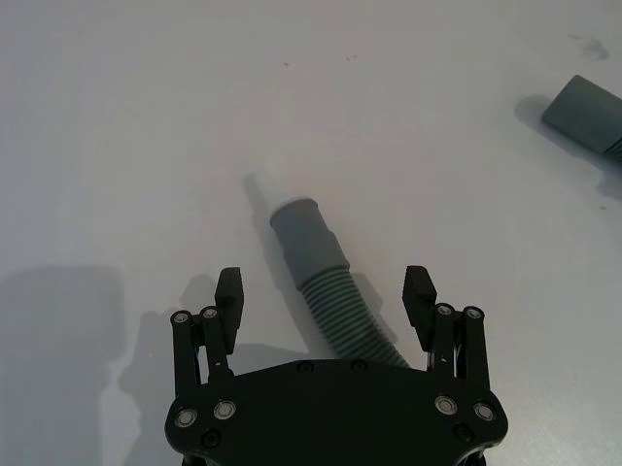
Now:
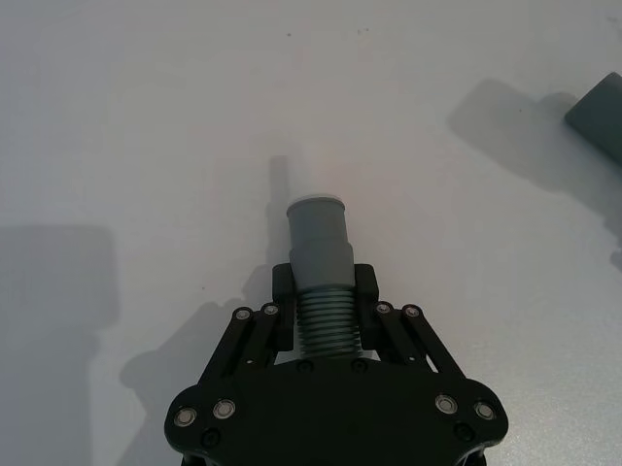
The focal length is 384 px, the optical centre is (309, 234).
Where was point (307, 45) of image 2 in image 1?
[302, 72]
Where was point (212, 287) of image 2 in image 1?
hidden
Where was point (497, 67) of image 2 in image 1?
[471, 83]
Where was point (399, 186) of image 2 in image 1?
[386, 188]
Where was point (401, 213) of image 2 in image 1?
[389, 211]
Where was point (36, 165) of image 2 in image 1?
[75, 181]
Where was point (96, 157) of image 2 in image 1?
[125, 173]
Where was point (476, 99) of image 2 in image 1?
[453, 111]
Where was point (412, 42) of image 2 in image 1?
[394, 65]
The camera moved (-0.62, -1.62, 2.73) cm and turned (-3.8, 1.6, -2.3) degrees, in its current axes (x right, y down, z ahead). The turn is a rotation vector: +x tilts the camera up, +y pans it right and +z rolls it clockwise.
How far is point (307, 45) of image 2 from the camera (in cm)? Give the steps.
In image 1: (302, 72)
Lens distortion: small
Corrected for the turn = (302, 72) rotated by (3.8, -1.6, 2.3) degrees = (298, 41)
Parallax in x = 298 − 307 = -9 px, too small to triangulate
Depth by eye ≈ 22.6 cm
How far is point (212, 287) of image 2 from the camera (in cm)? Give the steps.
In image 1: hidden, so can't triangulate
Depth by eye ≈ 17.4 cm
